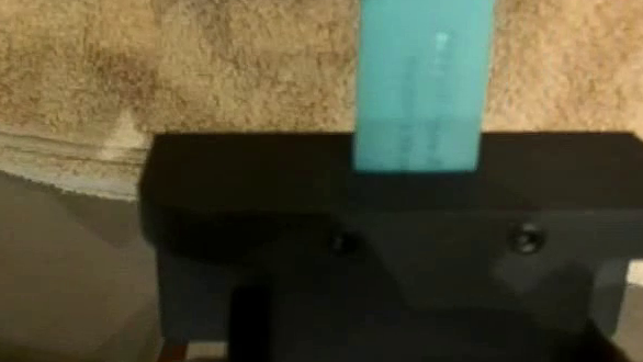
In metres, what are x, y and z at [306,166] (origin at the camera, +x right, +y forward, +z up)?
(-0.003, 0.150, 0.003)

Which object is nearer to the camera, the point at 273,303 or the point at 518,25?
the point at 273,303

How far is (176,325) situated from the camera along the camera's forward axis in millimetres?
152

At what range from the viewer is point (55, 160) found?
0.302 meters

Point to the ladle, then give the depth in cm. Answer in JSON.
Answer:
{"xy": [427, 20], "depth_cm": 13.6}

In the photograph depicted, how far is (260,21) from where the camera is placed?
10.88 inches

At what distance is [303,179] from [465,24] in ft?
0.122

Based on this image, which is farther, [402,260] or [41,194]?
[41,194]

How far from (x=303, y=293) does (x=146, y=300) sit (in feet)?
4.031

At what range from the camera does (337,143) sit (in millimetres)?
159

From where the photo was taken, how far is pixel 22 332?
4.471 ft

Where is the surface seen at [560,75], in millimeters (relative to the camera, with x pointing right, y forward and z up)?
(78, 280, 35)

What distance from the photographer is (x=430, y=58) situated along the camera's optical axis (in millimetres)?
140

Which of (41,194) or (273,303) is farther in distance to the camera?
(41,194)

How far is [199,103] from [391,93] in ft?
0.521

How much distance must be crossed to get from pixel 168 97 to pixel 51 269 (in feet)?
3.595

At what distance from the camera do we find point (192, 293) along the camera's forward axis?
14.6 centimetres

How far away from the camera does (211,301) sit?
0.478ft
